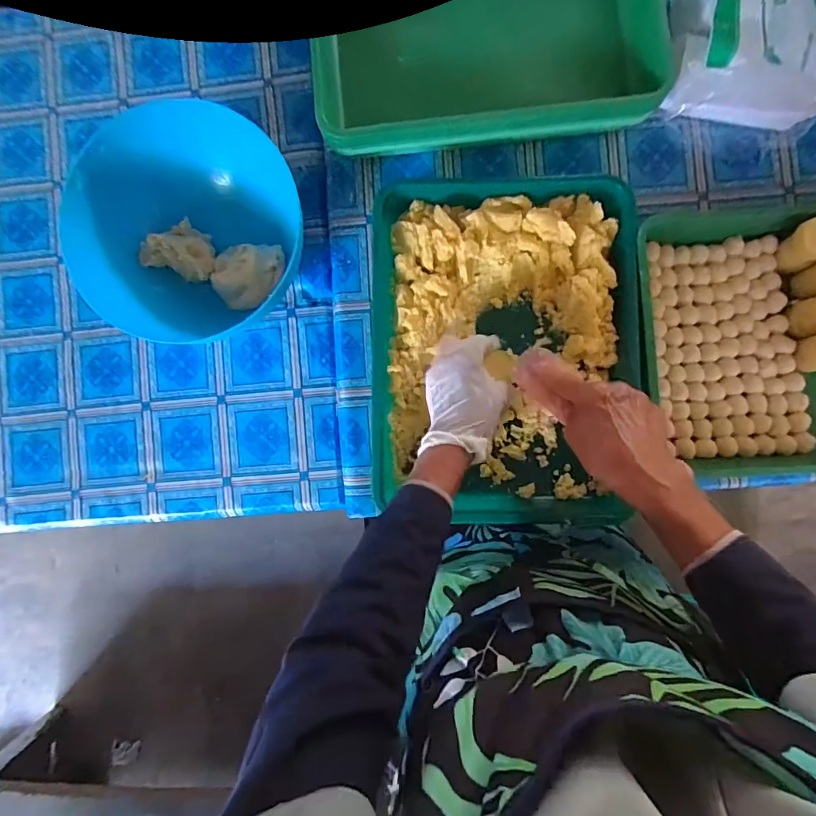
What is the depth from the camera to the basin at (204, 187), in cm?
50.4
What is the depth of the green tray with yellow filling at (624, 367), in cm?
48.2
